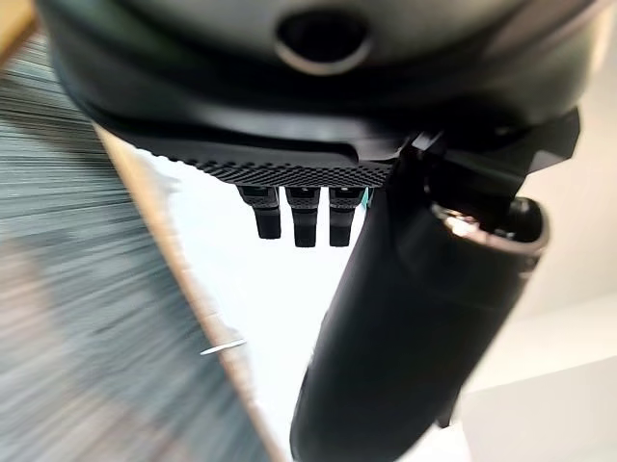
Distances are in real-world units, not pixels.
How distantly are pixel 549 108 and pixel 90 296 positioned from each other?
3.008 feet

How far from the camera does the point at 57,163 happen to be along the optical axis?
29.53 inches

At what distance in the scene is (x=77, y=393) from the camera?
63.1 cm

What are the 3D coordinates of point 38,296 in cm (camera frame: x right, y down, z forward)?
(-61.9, 11.9, 63.0)

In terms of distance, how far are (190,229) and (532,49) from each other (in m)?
0.561

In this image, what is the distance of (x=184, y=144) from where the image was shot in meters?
0.060

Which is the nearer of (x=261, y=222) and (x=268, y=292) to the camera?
(x=261, y=222)

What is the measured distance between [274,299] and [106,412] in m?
0.514

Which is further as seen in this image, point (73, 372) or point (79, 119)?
point (79, 119)

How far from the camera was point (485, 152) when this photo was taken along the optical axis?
53 millimetres

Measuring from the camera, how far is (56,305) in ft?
2.144

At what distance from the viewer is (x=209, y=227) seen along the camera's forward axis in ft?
1.728

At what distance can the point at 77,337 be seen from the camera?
0.668 metres

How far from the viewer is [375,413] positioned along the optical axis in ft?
0.230

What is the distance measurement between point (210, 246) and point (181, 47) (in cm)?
52.4

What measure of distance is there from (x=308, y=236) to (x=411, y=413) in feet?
0.456

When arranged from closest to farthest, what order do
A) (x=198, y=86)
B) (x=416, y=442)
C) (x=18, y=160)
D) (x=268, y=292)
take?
1. (x=198, y=86)
2. (x=416, y=442)
3. (x=268, y=292)
4. (x=18, y=160)

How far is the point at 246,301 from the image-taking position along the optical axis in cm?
53.5

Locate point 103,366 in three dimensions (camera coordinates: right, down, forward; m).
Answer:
(-0.521, 0.295, 0.693)

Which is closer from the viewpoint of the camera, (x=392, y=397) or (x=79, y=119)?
(x=392, y=397)

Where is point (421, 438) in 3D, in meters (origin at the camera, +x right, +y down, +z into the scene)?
(0.024, 0.048, 0.071)

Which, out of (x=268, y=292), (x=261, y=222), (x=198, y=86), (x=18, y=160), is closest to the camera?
(x=198, y=86)

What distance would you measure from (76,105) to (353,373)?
0.078 m
